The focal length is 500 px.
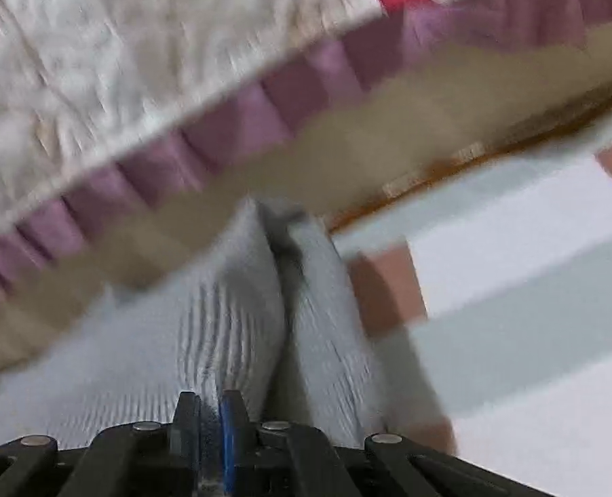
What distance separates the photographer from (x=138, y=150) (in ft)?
1.044

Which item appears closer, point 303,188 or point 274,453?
point 274,453

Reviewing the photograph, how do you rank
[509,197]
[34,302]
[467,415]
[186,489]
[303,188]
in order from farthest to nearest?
[34,302], [303,188], [509,197], [467,415], [186,489]

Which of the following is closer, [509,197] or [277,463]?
[277,463]

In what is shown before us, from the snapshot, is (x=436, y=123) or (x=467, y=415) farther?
(x=436, y=123)

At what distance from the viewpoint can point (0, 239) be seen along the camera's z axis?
1.202ft

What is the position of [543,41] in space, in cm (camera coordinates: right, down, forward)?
(14.1, -11.9, 25.5)

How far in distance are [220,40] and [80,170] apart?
137mm

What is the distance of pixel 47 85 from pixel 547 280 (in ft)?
1.042

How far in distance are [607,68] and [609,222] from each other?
0.425 feet

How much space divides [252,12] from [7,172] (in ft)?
0.698

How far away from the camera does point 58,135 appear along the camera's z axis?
31.3cm

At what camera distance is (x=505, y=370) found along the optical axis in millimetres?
223

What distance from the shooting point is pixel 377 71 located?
0.294 metres

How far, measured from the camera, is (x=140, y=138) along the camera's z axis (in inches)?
12.33

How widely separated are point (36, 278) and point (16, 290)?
1.20 inches

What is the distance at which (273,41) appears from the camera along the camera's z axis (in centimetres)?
28.1

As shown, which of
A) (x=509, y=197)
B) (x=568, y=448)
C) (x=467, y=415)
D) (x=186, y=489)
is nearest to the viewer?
(x=186, y=489)

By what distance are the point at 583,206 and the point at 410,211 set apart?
0.117 m

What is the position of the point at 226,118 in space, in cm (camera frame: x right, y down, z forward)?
(-4.7, -8.1, 30.7)

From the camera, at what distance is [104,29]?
0.881ft

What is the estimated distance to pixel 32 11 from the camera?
0.842 ft

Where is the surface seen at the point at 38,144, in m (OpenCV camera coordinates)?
(-0.182, -0.077, 0.316)
